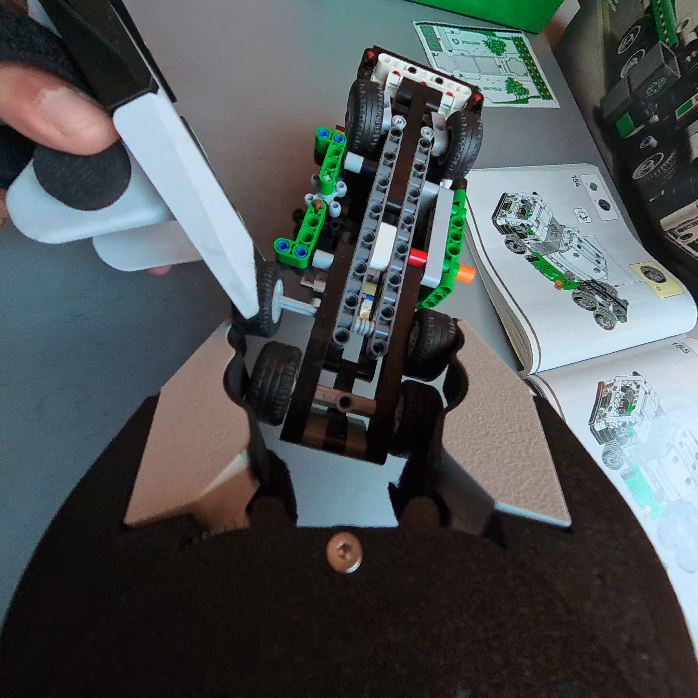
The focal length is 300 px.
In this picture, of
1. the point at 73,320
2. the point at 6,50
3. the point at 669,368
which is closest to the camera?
the point at 6,50

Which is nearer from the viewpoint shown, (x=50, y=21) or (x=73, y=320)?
(x=50, y=21)

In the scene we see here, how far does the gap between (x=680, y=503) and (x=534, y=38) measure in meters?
0.504

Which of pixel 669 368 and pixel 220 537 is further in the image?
pixel 669 368

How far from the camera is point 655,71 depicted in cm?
26.8

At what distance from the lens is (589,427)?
212mm

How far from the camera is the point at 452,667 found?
3.9 centimetres

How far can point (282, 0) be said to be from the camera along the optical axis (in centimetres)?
28.4

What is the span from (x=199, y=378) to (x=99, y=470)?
0.110 ft

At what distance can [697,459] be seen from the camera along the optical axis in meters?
0.230

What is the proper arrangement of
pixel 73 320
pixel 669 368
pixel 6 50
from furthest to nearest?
pixel 669 368 > pixel 73 320 > pixel 6 50

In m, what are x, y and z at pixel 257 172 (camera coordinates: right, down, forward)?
(-0.071, -0.138, 0.230)

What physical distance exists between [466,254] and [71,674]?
279 millimetres

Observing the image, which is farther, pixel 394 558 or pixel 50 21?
pixel 50 21

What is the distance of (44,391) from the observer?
0.545 ft

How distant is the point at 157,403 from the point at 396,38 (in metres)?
0.414

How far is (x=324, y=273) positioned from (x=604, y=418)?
0.228 metres

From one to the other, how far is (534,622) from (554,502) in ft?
0.082

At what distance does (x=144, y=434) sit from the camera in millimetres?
75

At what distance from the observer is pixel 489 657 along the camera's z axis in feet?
0.130

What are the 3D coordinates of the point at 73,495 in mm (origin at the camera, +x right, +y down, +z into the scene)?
(-57, 30, 62)

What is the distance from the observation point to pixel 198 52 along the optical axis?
24.8cm

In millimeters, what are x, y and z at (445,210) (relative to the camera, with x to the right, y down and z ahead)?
(46, -67, 142)
